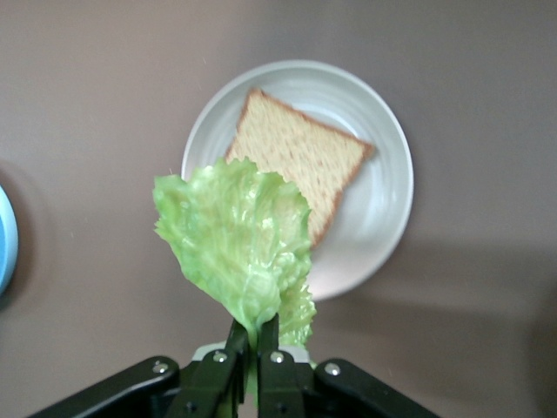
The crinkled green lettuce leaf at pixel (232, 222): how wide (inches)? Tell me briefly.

Close to 2.3 inches.

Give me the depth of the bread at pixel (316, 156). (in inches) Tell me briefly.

I'd estimate 10.9 inches.

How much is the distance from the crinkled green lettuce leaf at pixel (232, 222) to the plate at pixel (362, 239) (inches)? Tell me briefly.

About 6.4 inches, straight-line.

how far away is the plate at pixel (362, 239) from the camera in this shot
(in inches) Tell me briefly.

11.0 inches.

